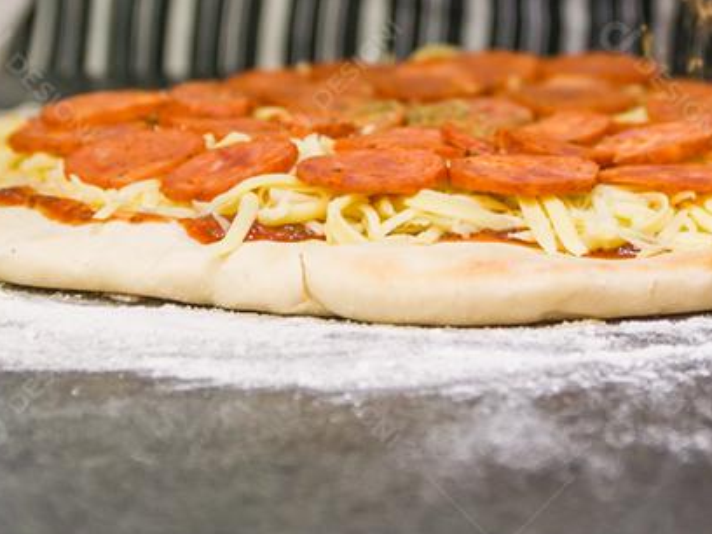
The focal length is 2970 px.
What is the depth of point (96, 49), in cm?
119.5
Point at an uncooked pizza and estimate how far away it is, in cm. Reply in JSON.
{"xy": [459, 192], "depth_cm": 88.8}
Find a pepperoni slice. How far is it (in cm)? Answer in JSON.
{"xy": [524, 173], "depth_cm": 88.0}
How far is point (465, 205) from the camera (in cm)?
87.4
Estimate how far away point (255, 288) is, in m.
0.831
